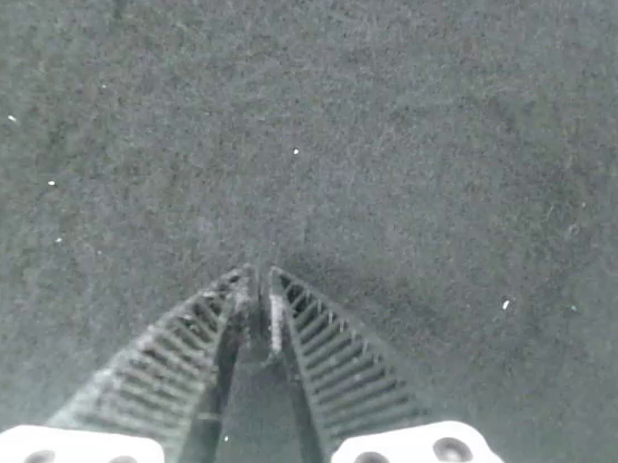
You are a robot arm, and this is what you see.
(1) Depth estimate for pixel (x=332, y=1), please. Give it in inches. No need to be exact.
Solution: About 6 in
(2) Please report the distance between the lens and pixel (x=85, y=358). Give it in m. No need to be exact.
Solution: About 0.15 m
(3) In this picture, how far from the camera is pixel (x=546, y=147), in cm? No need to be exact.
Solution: About 16 cm
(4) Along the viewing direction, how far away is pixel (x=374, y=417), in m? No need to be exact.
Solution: About 0.09 m
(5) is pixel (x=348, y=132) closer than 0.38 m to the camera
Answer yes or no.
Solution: Yes
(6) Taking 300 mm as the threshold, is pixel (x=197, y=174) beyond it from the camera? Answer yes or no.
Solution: No
